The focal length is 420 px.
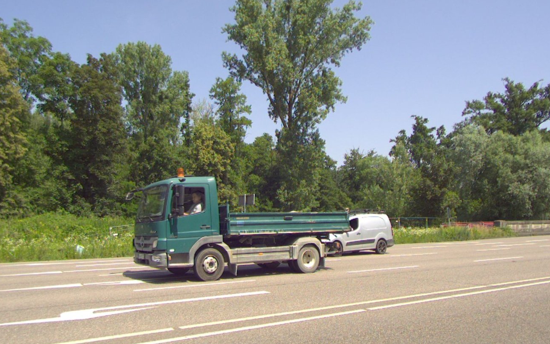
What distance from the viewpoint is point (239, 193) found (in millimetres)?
10591

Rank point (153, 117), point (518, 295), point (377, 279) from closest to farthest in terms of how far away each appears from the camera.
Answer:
1. point (518, 295)
2. point (377, 279)
3. point (153, 117)

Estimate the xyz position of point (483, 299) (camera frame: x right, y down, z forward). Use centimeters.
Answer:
(341, 203, 713)

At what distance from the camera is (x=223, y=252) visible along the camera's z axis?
1024 cm

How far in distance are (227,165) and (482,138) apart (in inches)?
1418

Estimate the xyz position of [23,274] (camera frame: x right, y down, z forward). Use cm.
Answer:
(-704, 275, 1092)

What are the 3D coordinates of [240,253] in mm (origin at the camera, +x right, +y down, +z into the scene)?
(-900, 1994, 10503)

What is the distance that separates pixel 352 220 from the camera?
12.8 meters

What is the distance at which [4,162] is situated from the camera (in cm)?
2705

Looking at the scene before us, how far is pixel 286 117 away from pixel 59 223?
4243cm

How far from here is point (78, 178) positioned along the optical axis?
125 ft

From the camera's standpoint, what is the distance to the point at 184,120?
179 ft

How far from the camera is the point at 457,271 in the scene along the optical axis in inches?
423

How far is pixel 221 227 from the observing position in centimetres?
1022

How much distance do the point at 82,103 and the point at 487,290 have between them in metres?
31.8

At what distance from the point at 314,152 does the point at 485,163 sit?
871 inches

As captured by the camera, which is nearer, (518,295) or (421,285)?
(518,295)

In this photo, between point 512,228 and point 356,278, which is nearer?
point 356,278

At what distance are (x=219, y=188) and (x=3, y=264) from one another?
8.57 meters

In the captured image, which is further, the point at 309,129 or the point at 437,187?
the point at 309,129

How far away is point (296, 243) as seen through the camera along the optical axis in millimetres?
11443

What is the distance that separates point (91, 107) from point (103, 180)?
5664 millimetres

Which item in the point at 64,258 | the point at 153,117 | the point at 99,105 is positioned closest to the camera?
the point at 64,258
